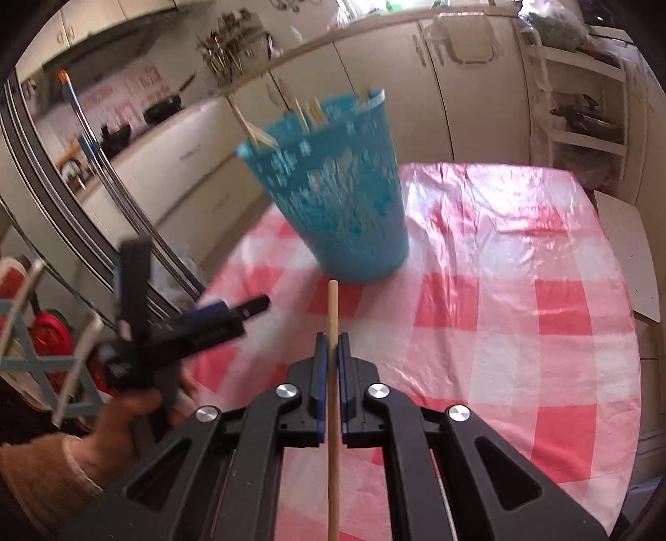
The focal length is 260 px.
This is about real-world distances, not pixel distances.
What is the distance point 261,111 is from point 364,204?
4.385 feet

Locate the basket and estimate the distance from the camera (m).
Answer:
(333, 199), 0.174 m

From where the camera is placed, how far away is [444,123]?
0.855m

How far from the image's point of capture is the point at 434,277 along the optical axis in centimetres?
22.6

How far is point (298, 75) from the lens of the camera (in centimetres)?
90.5

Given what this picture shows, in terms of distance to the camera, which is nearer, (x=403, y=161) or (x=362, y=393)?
(x=362, y=393)

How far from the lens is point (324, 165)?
15.3 centimetres

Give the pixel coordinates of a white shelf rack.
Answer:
(588,142)

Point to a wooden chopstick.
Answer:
[333, 308]

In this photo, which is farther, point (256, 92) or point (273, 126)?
point (256, 92)

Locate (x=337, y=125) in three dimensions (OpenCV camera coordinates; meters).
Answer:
(0.003, -0.092, 0.136)

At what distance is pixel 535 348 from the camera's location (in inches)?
5.63

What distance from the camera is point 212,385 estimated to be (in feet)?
0.757

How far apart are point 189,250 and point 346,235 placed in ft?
3.251

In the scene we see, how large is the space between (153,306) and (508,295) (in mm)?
606

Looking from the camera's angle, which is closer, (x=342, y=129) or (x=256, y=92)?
(x=342, y=129)

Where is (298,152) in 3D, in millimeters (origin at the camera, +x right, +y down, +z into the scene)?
(-21, -78, 144)

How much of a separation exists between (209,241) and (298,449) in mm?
1295

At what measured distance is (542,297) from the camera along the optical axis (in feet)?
0.540

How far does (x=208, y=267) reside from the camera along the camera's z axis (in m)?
1.268
